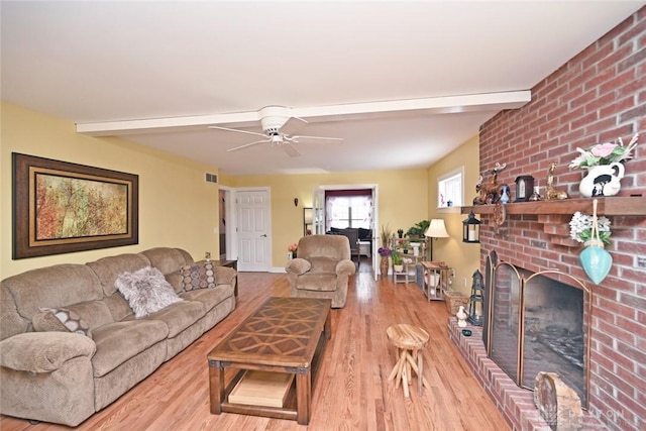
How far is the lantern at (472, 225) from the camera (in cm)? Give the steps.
Opposite edges: (471, 211), (471, 243)
True size ≈ 35.2 cm
Size in the image = 243 - 211 = 32 px
Focal length ≈ 270 px
Distance from the camera = focal length × true size / size in the image = 270 × 35.2 / 32 = 297.0 cm
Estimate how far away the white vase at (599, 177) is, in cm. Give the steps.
Opposite edges: (578, 185), (620, 185)
True size ≈ 21.1 cm
Size in the image = 620 - 578 = 42 px
Distance from the camera = focal length × true size / size in the image = 270 × 21.1 / 42 = 135.6 cm
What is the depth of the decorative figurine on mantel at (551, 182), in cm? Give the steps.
Opposite edges: (555, 162), (556, 199)
True size ≈ 23.8 cm
Size in the image = √((556 - 555)² + (199 - 162)²) = 37 px
Distance from the camera = focal length × true size / size in the image = 270 × 23.8 / 37 = 173.7 cm
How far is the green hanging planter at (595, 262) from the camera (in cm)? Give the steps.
Opposite edges: (584, 247), (607, 276)
True size ≈ 18.3 cm
Size in the image = √((607 - 584)² + (276 - 247)²) = 37 px
Distance from the camera = focal length × true size / size in the image = 270 × 18.3 / 37 = 133.5 cm
